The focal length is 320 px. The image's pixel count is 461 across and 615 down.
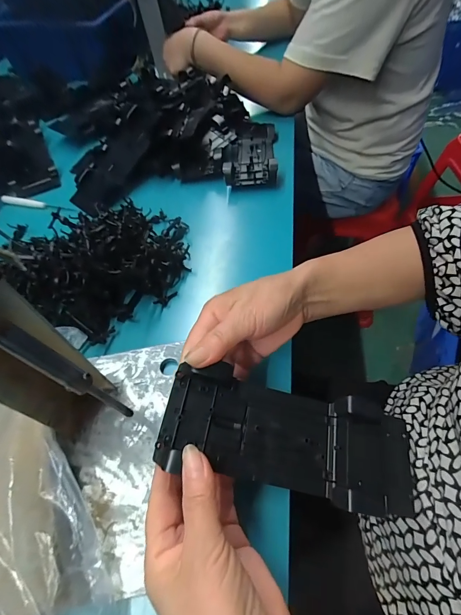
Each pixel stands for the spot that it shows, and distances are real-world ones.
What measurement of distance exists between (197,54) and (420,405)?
663mm

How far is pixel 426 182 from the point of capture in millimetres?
1123

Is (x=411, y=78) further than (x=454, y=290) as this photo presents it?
Yes

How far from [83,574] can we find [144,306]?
24.2 cm

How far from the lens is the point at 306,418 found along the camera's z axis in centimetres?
25.5

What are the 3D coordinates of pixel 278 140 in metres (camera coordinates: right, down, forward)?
(0.083, -0.289, 0.550)

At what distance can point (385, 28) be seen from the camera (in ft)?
1.569

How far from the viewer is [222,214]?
472 mm

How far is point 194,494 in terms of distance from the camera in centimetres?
18.9

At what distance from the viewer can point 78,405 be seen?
29.6cm

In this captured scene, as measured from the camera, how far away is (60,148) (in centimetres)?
58.9

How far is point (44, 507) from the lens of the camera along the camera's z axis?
23.4cm

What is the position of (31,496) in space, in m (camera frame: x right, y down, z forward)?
(-0.147, 0.139, 0.235)

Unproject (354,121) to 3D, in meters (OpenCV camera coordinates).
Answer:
(0.245, -0.367, 0.629)

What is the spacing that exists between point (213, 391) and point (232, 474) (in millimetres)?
59

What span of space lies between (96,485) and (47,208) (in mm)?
427

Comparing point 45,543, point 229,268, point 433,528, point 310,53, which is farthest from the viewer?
point 310,53

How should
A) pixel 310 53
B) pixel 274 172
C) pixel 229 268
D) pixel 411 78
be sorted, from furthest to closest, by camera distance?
1. pixel 411 78
2. pixel 310 53
3. pixel 274 172
4. pixel 229 268

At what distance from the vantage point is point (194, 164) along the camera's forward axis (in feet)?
1.627

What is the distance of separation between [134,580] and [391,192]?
85.6cm

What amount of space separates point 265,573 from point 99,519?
13.5cm

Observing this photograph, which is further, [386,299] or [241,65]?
[241,65]

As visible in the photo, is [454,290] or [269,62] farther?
[269,62]
